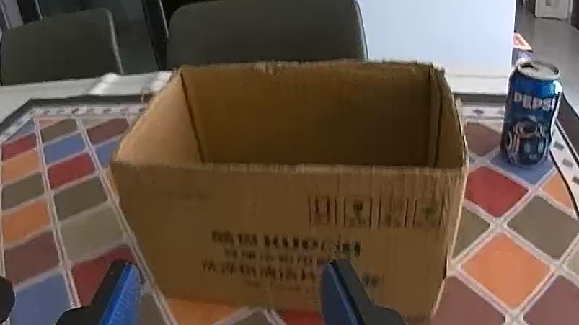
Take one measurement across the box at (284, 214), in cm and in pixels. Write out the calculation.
True span ~ 20.0 cm
Edges: (278, 307), (296, 64)
Span in pixels = sqrt((296 - 278)**2 + (307 - 64)**2) = 244 px
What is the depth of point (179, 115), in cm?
40.4
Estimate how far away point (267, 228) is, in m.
0.28
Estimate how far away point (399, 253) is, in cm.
26.2
